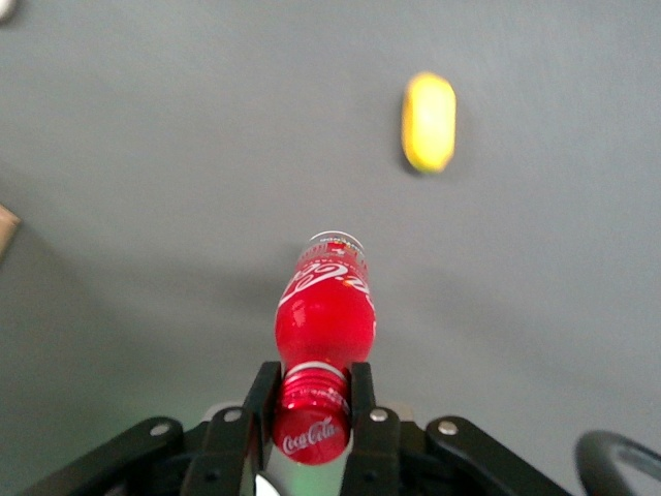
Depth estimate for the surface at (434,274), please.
I'd estimate 41.7 centimeters.

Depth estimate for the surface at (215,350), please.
I'd estimate 46.4 centimeters.

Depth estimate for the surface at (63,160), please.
I'd estimate 43.3 centimeters.

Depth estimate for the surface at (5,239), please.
I'd estimate 45.6 centimeters.

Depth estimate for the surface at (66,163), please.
I'd estimate 43.4 centimeters.

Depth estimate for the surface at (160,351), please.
I'd estimate 47.2 centimeters.

